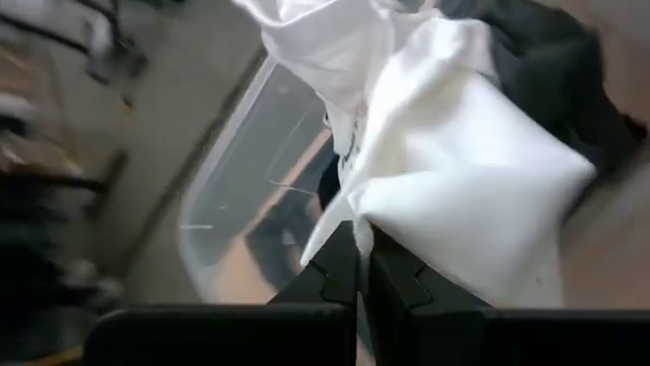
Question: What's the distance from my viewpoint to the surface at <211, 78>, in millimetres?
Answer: 1995 millimetres

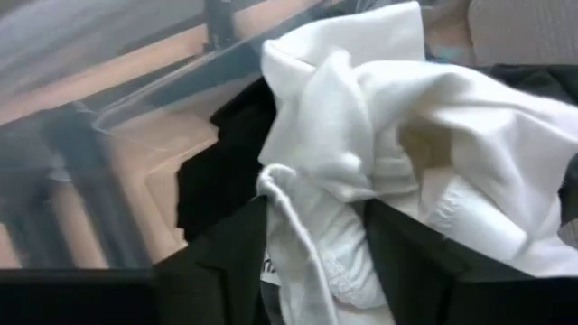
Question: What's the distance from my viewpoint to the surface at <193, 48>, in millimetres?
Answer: 212 millimetres

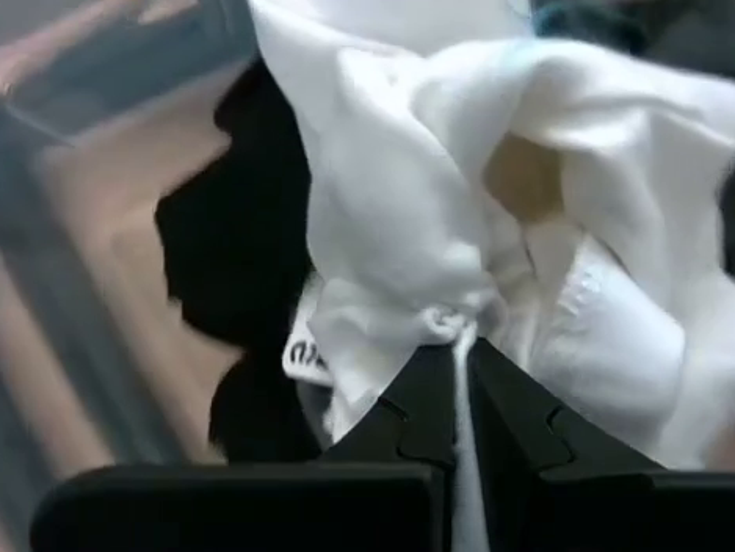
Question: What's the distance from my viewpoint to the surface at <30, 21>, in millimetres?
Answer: 223 millimetres

